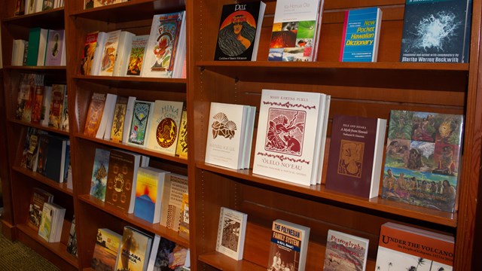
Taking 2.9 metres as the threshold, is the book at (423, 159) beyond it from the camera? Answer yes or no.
No.
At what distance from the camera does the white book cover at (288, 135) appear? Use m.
The depth is 1.559 metres.
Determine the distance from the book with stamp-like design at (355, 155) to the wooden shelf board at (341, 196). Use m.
~0.127 metres
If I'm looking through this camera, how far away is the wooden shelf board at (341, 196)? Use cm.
Maybe 142.4 centimetres.
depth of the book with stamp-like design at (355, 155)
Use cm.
It's 145.3 centimetres away.
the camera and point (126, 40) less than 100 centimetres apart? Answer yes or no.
No.
